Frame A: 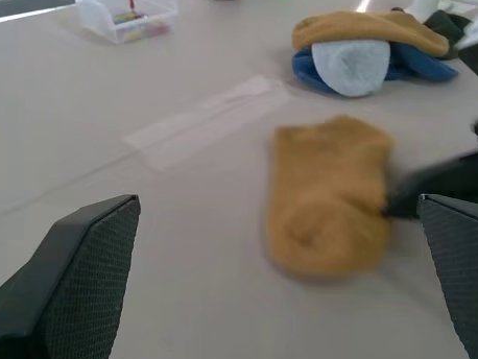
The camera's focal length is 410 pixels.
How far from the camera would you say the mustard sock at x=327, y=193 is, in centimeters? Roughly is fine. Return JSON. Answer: {"answer_cm": 26}
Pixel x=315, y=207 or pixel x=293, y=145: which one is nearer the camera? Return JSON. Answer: {"answer": "pixel x=315, y=207"}
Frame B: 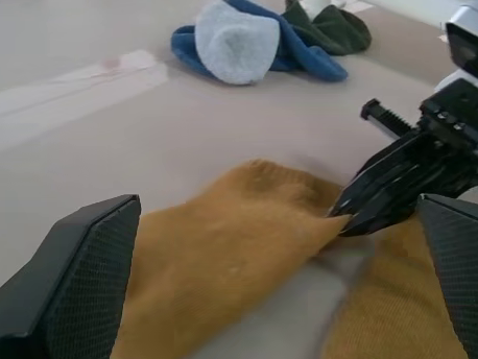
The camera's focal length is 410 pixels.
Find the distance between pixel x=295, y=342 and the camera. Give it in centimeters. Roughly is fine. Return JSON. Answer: {"answer_cm": 18}
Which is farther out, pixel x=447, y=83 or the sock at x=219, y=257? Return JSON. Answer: {"answer": "pixel x=447, y=83"}
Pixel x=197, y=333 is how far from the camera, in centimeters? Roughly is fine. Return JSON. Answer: {"answer_cm": 17}
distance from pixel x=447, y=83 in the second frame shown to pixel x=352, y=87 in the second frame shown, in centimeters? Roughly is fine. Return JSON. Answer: {"answer_cm": 18}
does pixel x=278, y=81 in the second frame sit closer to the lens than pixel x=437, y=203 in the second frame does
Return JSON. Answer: {"answer": false}
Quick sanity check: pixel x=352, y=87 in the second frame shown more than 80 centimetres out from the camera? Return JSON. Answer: {"answer": false}
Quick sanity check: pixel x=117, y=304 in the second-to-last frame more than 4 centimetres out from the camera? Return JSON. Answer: {"answer": true}
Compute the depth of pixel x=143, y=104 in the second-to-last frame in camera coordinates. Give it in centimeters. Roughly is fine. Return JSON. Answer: {"answer_cm": 38}
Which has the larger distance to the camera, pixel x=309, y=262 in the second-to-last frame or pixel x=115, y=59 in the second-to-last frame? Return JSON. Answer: {"answer": "pixel x=115, y=59 in the second-to-last frame"}
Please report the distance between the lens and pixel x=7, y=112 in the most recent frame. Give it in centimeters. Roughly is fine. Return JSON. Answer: {"answer_cm": 27}
